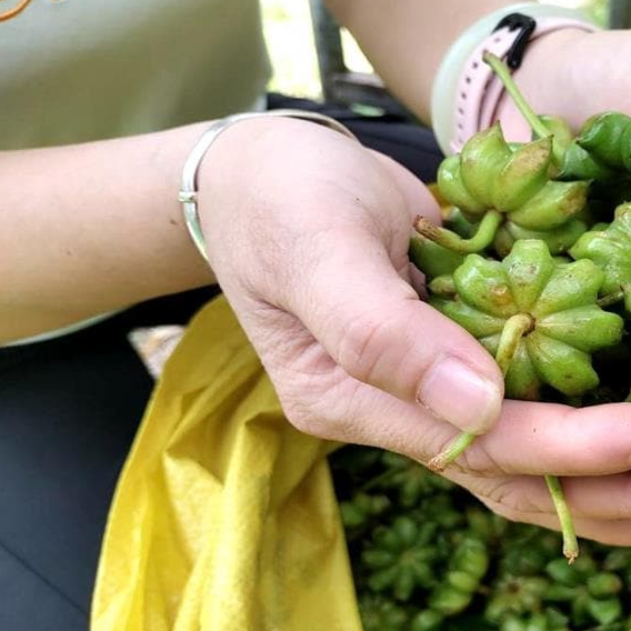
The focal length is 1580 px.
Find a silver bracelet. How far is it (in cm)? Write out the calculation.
Pixel: (202, 149)
Opposite edges: (179, 202), (303, 109)
Size in the image = √((303 − 179)² + (202 − 109)²) = 155 px
Real size ≈ 3.2 cm
Distance = focal length × real size ÷ size in the image = 1580 × 3.2 ÷ 155 = 32.6 cm
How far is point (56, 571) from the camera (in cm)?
36.6
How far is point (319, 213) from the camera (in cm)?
28.9
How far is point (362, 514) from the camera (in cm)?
38.9
